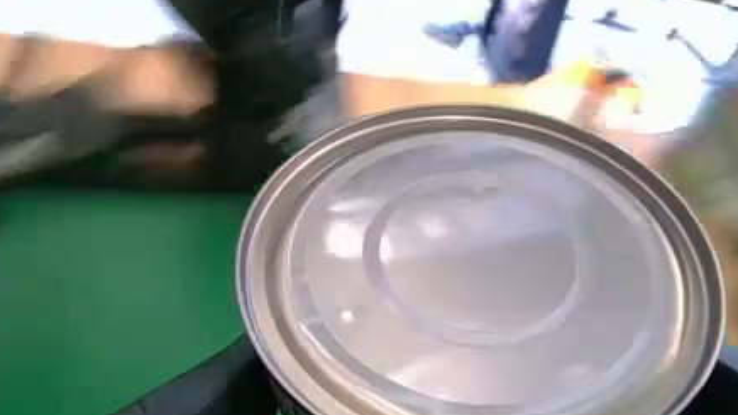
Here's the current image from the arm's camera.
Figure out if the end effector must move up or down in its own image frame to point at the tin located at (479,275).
Up.
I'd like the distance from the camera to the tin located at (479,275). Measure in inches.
3.7 inches.
